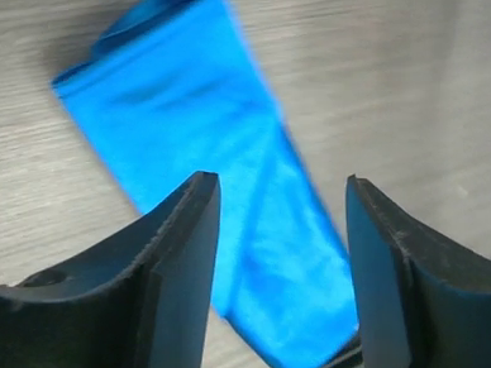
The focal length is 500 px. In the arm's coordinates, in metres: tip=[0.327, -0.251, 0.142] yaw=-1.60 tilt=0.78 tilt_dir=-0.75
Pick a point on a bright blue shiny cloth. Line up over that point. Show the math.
Bright blue shiny cloth: at (171, 101)
Spot straight below the gripper: (164, 106)
Offset right in the picture ≈ 0.003 m
Offset up in the picture ≈ 0.001 m
Picture right, in the arm's axes = (cos(yaw), sin(yaw)) = (cos(-1.60), sin(-1.60)) = (-0.029, -1.000)
Picture up, in the arm's axes = (-sin(yaw), cos(yaw)) = (1.000, -0.029)
Move = offset right × picture right + offset up × picture up = 0.003 × (-0.029, -1.000) + 0.001 × (1.000, -0.029) = (0.001, -0.003) m
New position = tip + move = (0.327, -0.251) + (0.001, -0.003) = (0.328, -0.254) m
Distance to move = √(0.001² + (-0.003)²) = 0.003 m
Lined up to begin with (within 0.02 m)? 0.003 < 0.02, so yes
